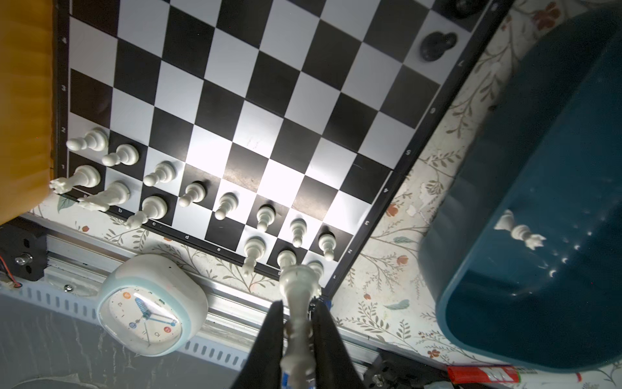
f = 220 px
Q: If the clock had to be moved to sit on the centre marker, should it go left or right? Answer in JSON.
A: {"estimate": "right"}
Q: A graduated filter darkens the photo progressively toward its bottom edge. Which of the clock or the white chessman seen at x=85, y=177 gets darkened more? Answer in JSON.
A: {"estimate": "the clock"}
